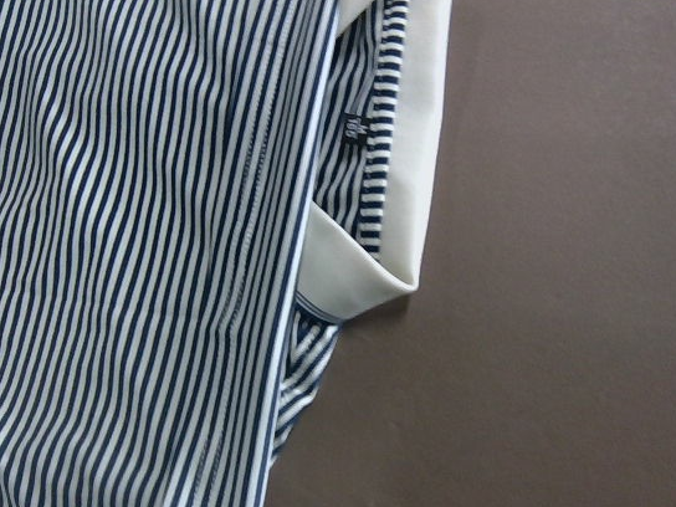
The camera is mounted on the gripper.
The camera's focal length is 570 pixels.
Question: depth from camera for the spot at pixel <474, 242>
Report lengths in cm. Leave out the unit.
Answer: 25.9

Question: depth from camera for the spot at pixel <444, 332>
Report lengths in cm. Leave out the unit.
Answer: 25.4

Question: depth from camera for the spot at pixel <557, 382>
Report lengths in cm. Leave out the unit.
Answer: 24.0

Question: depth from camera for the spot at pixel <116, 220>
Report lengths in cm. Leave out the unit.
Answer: 29.2

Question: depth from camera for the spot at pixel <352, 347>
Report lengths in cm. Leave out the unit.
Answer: 26.0

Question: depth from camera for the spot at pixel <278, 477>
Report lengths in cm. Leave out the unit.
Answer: 25.4

